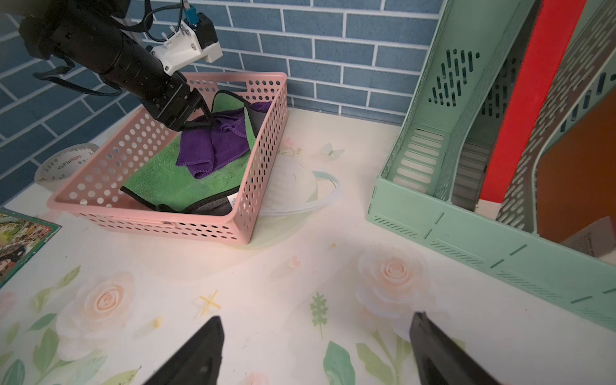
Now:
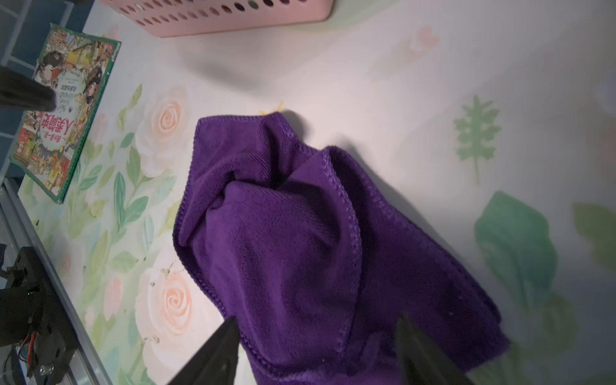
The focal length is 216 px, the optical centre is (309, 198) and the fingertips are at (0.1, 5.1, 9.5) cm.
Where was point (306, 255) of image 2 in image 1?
out of view
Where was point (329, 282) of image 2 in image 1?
out of view
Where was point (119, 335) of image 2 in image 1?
out of view
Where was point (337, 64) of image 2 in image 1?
[251, 269]
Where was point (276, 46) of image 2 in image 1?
[212, 255]
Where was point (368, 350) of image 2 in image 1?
out of view
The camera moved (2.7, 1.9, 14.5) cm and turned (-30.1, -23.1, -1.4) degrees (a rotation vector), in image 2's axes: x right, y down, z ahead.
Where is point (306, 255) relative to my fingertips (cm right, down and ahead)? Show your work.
Match in image 1: out of view, so can't triangulate
Depth by eye: about 12.4 cm
Right of the camera: about -0.2 cm
Down from the camera: about 3.0 cm
Offset = (right, down, depth) - fingertips = (-0.2, 3.0, 12.4) - (0.1, 5.1, 9.5) = (-0.3, -2.1, 2.9) cm
Would the fingertips close on that exact spot? no
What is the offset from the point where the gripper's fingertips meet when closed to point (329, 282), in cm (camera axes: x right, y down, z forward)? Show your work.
Match in image 1: out of view, so can't triangulate
Depth by eye: about 12.3 cm
Right of the camera: about 1.1 cm
Down from the camera: about 4.5 cm
Offset = (right, down, depth) - fingertips = (1.1, 4.5, 12.3) - (0.1, 5.1, 9.5) = (1.0, -0.6, 2.8) cm
Would the fingertips close on that exact spot? no
